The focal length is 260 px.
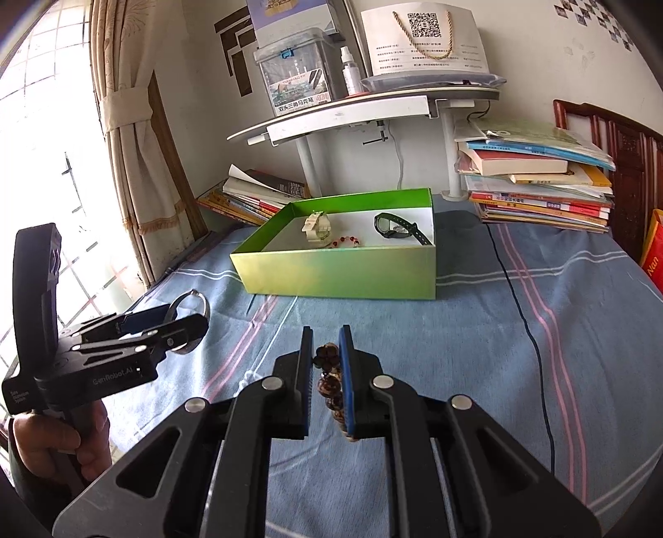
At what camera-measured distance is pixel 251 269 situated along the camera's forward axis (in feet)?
1.154

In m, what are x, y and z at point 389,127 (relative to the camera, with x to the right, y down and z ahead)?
(0.148, -0.344, 0.538)

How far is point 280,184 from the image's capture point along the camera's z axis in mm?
638

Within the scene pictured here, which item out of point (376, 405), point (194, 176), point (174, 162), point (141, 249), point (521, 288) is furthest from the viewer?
point (194, 176)

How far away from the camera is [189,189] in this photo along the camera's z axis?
1.937 feet

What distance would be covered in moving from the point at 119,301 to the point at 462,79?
90.2 centimetres

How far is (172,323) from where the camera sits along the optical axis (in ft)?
0.504

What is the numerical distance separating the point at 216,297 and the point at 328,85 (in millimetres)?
443

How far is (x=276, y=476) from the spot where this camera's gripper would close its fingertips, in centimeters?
14.0

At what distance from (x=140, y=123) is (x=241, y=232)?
390mm

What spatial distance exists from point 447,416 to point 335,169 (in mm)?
667

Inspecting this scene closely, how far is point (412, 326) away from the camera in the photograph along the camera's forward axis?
0.259 meters

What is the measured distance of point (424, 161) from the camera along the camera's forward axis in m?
0.565

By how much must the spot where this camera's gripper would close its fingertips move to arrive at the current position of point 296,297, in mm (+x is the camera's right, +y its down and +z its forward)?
(-45, 3, 226)

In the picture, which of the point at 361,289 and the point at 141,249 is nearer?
the point at 361,289

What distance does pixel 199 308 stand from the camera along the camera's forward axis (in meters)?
0.385

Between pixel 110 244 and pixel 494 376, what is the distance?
0.834 meters

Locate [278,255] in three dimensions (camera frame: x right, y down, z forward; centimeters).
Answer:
(-6.2, -1.7, 31.7)

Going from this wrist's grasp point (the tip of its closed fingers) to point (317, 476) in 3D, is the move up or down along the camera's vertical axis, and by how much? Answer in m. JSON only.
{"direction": "down", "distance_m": 0.124}

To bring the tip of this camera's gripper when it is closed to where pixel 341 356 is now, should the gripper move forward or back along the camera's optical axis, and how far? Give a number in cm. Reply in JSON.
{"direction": "back", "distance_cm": 2.9}

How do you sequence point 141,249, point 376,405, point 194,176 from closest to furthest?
point 376,405 < point 141,249 < point 194,176

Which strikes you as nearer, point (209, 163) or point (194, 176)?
point (194, 176)

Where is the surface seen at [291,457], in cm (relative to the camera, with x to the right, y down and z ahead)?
(-3.0, 15.6, 16.7)

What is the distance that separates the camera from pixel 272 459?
166 mm

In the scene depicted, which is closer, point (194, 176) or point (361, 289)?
point (361, 289)

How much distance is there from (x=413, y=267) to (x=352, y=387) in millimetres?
209

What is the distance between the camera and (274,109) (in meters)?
0.455
